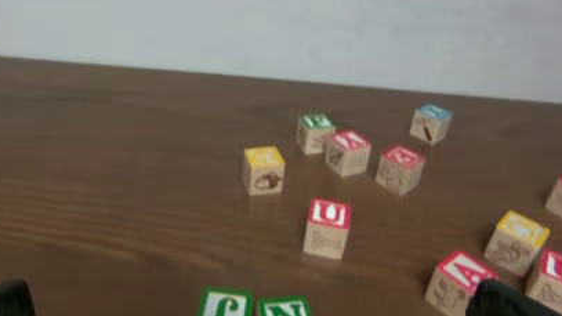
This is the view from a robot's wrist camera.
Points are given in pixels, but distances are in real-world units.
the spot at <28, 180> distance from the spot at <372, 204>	30.6 cm
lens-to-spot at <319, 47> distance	59.5 cm
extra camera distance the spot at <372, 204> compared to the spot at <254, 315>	11.9 cm
